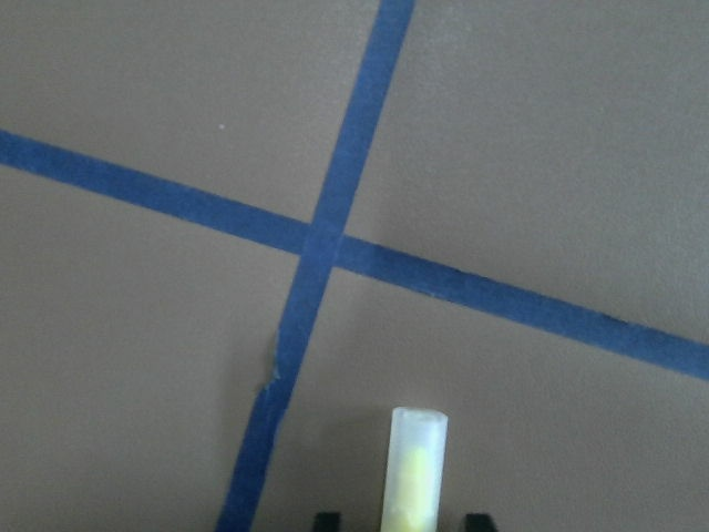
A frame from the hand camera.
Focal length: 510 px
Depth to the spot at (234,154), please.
Somewhere near 0.156 metres.
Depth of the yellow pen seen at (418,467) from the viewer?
It's about 0.142 metres away.
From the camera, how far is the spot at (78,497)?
Maybe 0.157 metres.
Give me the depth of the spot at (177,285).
0.157 metres from the camera.
